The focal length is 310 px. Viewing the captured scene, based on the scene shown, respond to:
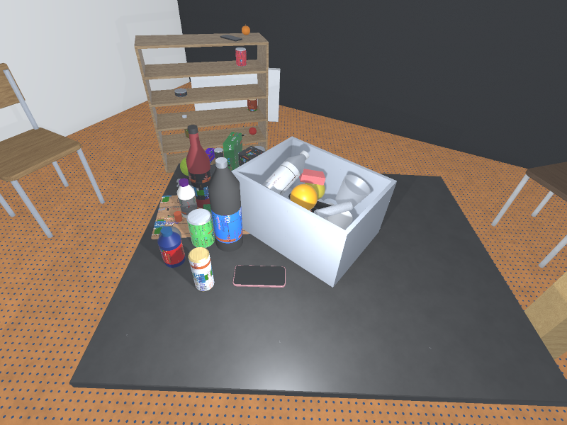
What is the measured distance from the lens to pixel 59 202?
7.047 feet

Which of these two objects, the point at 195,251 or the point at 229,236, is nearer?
the point at 195,251

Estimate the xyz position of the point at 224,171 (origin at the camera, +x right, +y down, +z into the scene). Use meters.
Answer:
(-0.155, -0.107, 0.810)

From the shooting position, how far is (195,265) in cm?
78.6

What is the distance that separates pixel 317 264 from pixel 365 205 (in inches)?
11.45

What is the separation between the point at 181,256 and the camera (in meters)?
0.917

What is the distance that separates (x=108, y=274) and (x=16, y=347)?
0.480 metres

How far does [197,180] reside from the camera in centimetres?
104.3

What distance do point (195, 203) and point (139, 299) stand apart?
36.2cm

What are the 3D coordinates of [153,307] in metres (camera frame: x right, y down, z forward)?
(-0.347, 0.253, 0.824)

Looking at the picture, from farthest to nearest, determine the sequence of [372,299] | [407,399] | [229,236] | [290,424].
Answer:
[290,424]
[229,236]
[372,299]
[407,399]

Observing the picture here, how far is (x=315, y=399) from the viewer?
1309 mm

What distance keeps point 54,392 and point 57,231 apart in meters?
1.030

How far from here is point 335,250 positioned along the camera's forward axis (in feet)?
2.637

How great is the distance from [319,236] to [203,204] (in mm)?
492

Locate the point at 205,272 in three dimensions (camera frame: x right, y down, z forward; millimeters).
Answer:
(-206, 158, 811)

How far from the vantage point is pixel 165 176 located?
7.975 ft

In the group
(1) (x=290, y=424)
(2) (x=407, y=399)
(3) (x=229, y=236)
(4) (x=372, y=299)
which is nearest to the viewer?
(2) (x=407, y=399)

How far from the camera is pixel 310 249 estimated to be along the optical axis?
873 mm

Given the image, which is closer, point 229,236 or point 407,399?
point 407,399

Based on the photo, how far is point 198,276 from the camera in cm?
81.6

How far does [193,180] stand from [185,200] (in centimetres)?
7.4

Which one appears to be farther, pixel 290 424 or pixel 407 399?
pixel 290 424
